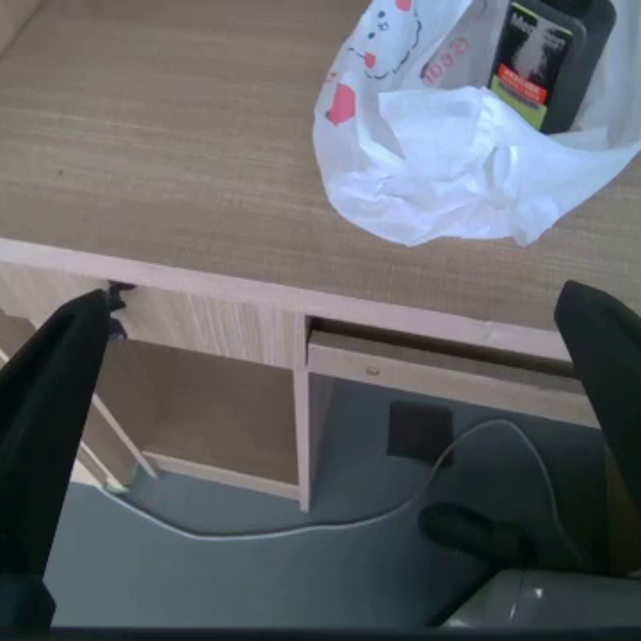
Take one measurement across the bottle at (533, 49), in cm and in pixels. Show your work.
True size ≈ 6.2 cm
Opposite edges: (501, 36), (591, 72)
Apparent size = √((591 − 501)² + (72 − 36)²) = 97 px
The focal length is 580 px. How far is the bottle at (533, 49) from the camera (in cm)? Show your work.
Distance = focal length × true size ÷ apparent size = 580 × 6.2 ÷ 97 = 37.1 cm
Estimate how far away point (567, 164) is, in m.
0.266
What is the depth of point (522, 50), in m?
0.376
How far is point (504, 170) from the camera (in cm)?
26.4
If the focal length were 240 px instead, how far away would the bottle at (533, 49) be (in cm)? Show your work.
Distance = focal length × true size ÷ apparent size = 240 × 6.2 ÷ 97 = 15.3 cm
